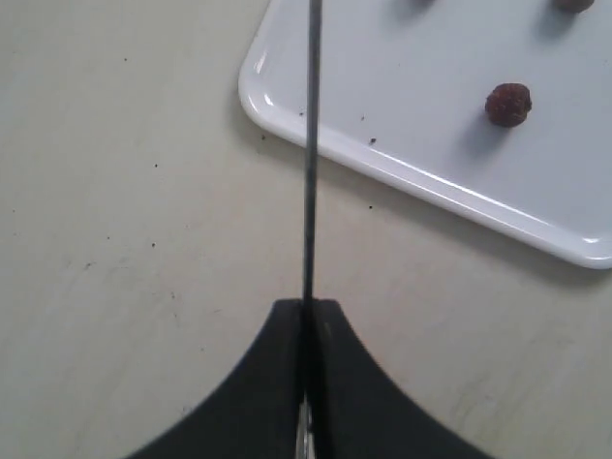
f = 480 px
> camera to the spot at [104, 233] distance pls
About 31.3 centimeters.
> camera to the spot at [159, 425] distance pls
About 30.9 centimeters.
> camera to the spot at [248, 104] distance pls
About 29.9 centimeters.
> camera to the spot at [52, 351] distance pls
About 31.6 centimeters.
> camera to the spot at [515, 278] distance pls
About 28.9 centimeters.
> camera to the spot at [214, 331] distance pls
About 30.6 centimeters.
